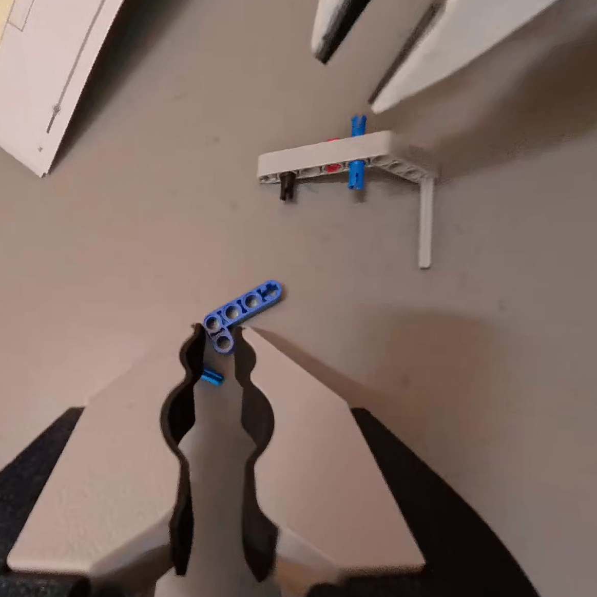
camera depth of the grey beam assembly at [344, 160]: 0.156 m
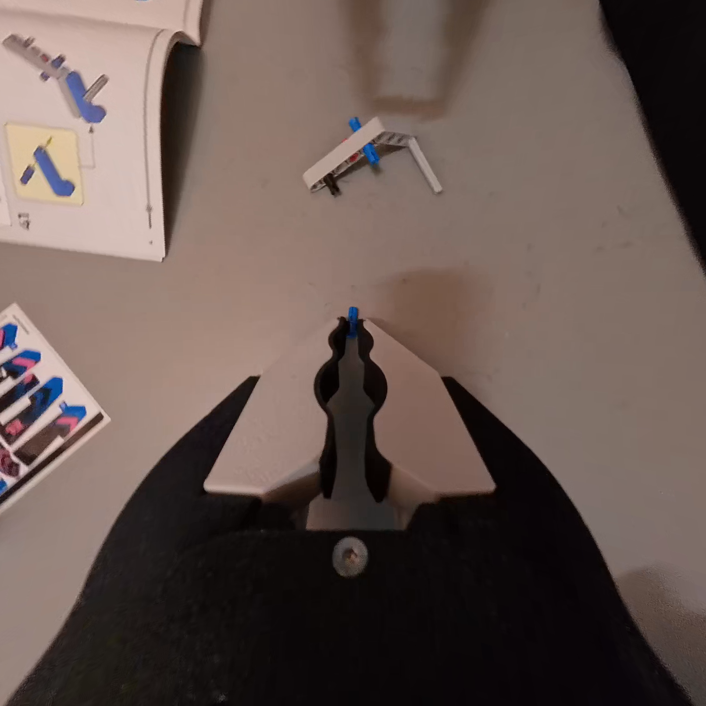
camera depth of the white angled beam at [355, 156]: 0.151 m
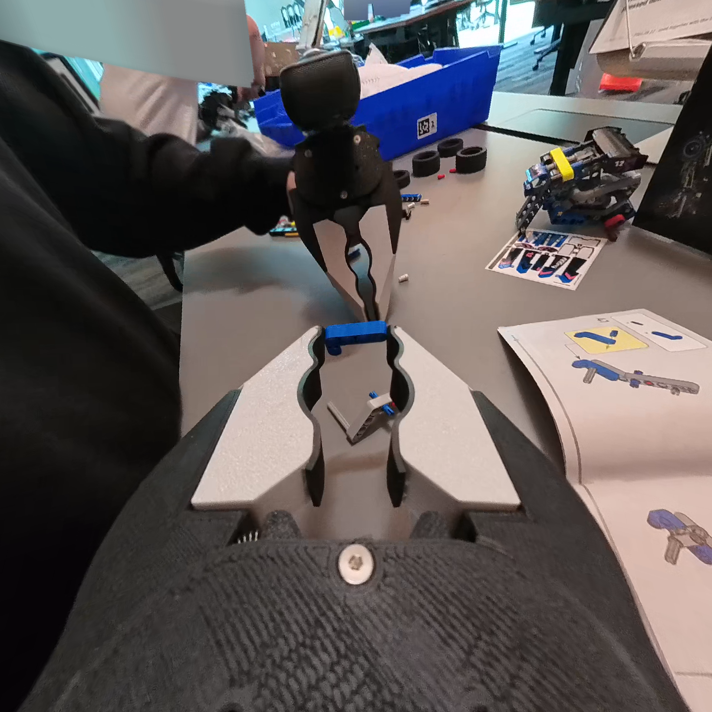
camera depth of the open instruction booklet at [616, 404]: 0.162 m
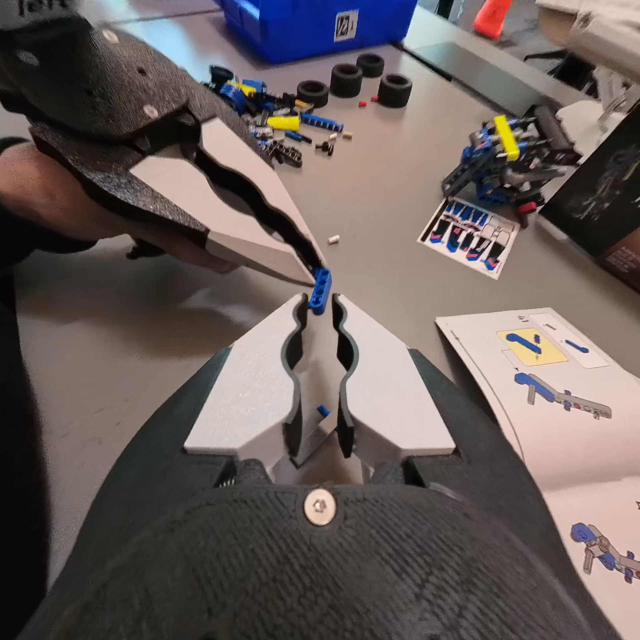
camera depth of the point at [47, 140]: 0.108 m
